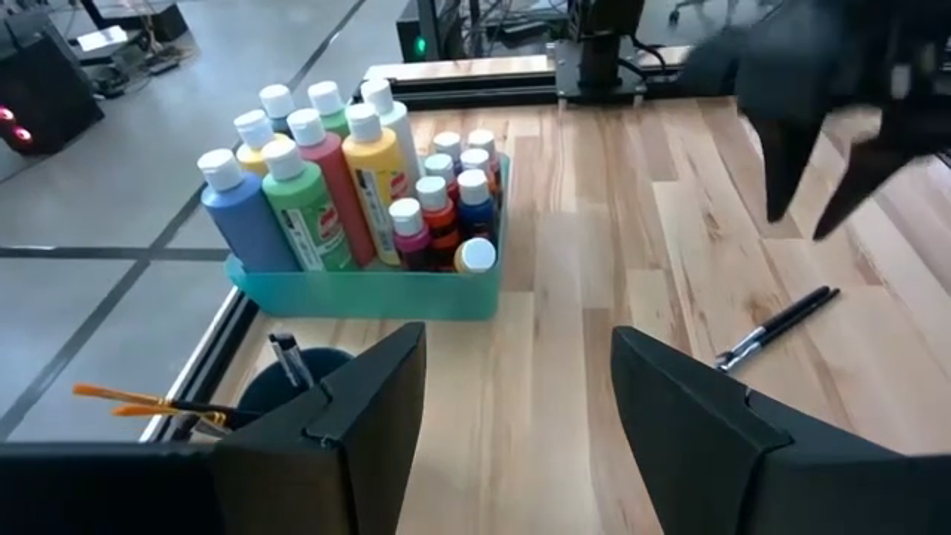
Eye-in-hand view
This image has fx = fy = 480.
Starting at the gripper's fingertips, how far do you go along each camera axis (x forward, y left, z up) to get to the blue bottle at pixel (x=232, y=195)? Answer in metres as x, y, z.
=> (0.273, 0.207, 0.080)
